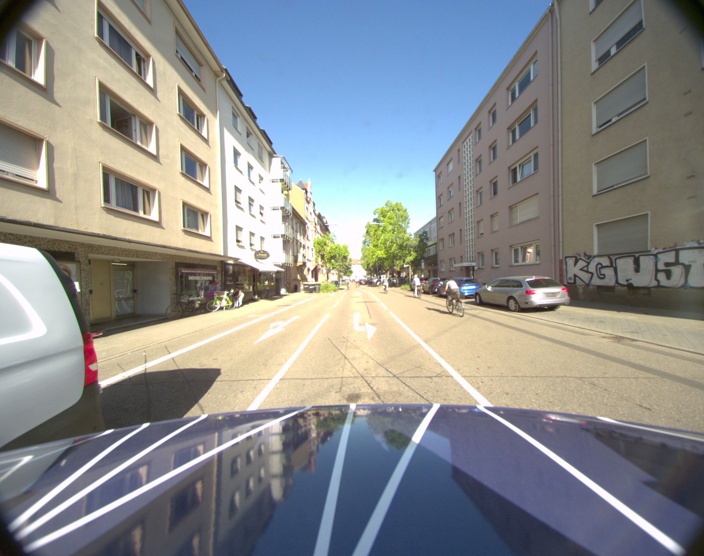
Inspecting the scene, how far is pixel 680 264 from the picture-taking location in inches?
326

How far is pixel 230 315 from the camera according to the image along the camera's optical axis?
12.9 metres

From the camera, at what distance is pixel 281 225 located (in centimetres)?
2434

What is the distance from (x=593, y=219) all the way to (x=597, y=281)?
2802mm

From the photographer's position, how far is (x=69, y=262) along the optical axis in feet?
23.4

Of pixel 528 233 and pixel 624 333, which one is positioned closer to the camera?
pixel 624 333

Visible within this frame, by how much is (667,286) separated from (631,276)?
1.19 meters

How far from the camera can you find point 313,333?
306 inches

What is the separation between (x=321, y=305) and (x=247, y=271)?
6.96 m

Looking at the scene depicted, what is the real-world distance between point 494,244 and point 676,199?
1102cm

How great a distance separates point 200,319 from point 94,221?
539 cm

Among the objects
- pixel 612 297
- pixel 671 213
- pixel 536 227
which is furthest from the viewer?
pixel 536 227

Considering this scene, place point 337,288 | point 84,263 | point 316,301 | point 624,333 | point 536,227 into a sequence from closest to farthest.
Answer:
point 624,333, point 84,263, point 536,227, point 316,301, point 337,288

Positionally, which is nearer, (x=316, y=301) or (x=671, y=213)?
(x=671, y=213)

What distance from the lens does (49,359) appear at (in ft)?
5.12

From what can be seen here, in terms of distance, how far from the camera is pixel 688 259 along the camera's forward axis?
8.08 metres

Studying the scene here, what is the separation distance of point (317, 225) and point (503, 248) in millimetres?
35461

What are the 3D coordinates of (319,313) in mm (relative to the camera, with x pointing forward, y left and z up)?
(12603, 1745, -1651)

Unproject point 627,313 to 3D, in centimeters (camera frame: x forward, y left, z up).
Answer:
(914, -1013, -123)

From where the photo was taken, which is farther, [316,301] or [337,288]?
[337,288]

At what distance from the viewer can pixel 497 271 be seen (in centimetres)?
1907

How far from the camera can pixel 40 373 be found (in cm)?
152

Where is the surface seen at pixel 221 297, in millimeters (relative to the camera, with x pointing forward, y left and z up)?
(14040, 7477, -925)
